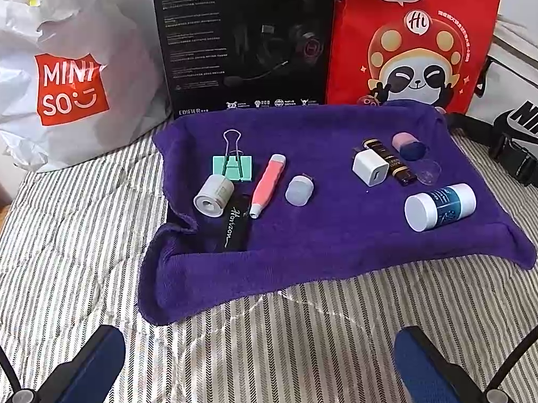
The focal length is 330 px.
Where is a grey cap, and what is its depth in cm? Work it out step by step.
Location: (299, 190)
Edge pixels: (293, 205), (306, 176)
Span in the image = sqrt((306 - 293)**2 + (205 - 176)**2) = 32 px
Actual span ~ 3.1 cm
Depth = focal length * actual span / span in the image = 330 * 3.1 / 32 = 32.0 cm
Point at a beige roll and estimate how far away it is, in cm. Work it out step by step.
Location: (214, 196)
Edge pixels: (203, 214), (225, 177)
Span in the image = sqrt((225 - 203)**2 + (214 - 177)**2) = 43 px
Actual span ~ 4.1 cm
Depth = focal length * actual span / span in the image = 330 * 4.1 / 43 = 31.5 cm
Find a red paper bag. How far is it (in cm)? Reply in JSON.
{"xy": [413, 21], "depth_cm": 30.2}
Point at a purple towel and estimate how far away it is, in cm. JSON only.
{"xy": [317, 249], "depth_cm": 24.7}
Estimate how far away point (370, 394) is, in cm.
21.0
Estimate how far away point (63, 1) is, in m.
0.19
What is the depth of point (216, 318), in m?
0.25
